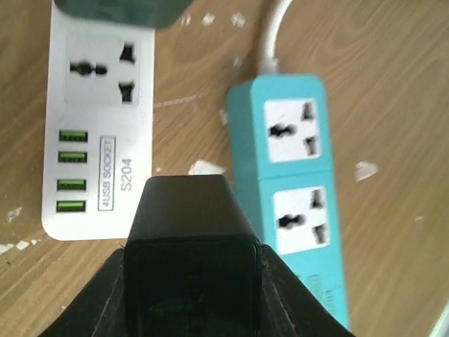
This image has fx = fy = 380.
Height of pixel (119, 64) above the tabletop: 3.0 cm
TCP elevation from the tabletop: 11.5 cm
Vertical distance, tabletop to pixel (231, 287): 13.7 cm
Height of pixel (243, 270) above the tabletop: 13.8 cm
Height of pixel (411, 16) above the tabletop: 0.0 cm
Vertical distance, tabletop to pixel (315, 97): 3.0 cm
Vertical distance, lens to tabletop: 20.7 cm
